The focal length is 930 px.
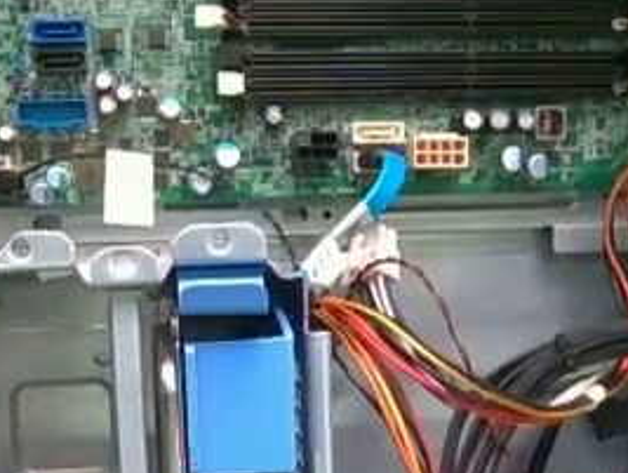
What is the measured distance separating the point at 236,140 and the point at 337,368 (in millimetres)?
89

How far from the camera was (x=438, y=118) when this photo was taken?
1.092 feet

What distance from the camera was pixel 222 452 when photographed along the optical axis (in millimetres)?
177

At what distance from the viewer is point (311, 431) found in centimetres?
19.1

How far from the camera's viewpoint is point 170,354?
18.6cm

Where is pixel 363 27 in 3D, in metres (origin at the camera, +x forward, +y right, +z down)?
(0.326, 0.016, -0.069)

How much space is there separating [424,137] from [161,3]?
99 mm

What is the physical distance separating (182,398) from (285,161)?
6.09 inches

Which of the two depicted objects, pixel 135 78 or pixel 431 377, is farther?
pixel 135 78

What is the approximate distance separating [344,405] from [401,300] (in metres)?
0.044

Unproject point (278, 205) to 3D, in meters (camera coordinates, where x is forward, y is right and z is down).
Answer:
(0.329, -0.012, -0.010)

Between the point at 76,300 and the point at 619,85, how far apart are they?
20.6cm

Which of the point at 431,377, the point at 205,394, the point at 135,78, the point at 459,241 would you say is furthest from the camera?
the point at 459,241

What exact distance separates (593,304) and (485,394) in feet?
0.337

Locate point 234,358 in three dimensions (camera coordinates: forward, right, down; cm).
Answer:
(17.8, -1.5, 2.4)

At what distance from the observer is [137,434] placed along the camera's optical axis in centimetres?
17.8

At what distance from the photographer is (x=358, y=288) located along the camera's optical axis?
328 millimetres

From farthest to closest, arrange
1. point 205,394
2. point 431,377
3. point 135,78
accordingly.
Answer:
1. point 135,78
2. point 431,377
3. point 205,394

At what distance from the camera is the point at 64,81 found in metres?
0.312

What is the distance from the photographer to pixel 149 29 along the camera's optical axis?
0.318 meters

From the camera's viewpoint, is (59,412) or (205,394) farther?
(59,412)

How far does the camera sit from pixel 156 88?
1.044 feet
